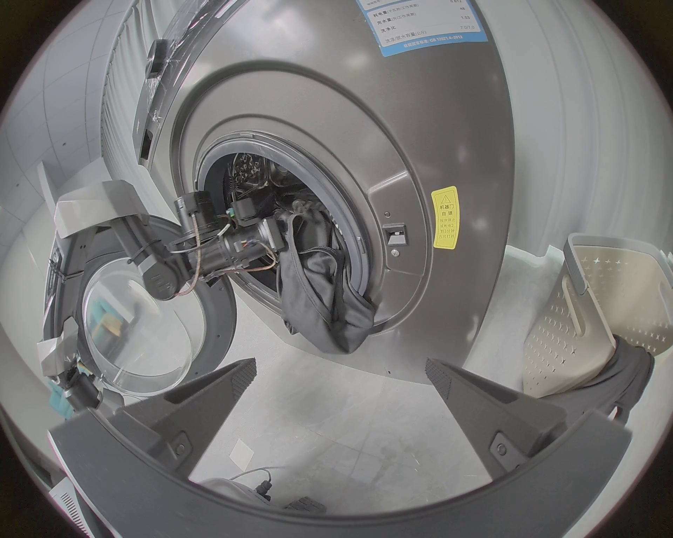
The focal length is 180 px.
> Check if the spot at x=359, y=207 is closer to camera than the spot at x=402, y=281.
Yes
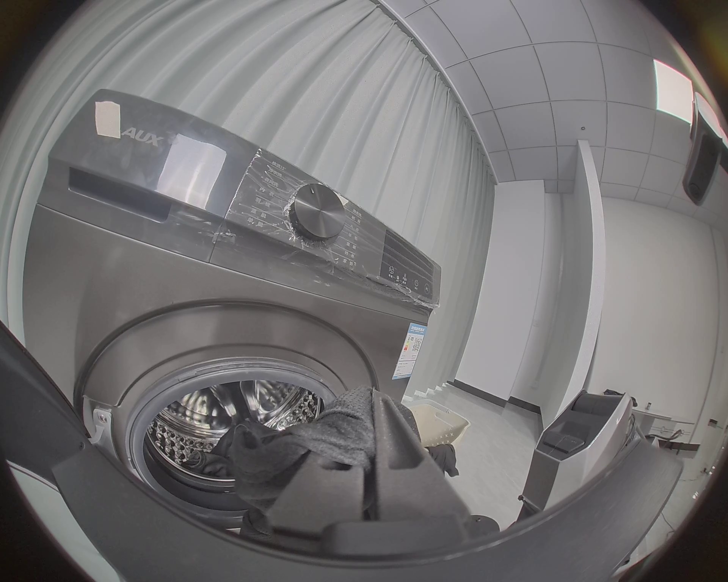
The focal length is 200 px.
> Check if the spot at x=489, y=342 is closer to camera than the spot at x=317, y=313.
No
